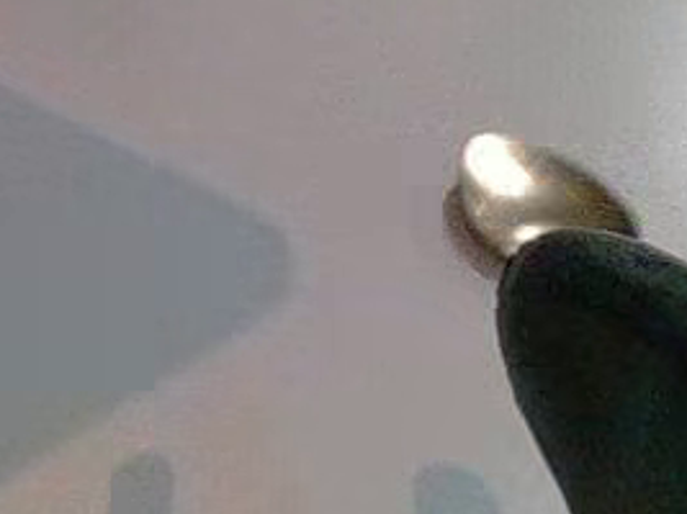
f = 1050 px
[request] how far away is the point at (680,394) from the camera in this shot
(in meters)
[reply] Close to 0.08 m.
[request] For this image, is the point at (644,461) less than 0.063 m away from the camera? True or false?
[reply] False.
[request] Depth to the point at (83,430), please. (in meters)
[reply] 0.25 m.
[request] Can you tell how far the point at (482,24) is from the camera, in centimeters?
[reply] Roughly 42 cm.
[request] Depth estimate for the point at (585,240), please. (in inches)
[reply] Its depth is about 4 in.
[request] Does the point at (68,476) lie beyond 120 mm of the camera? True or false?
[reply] True.
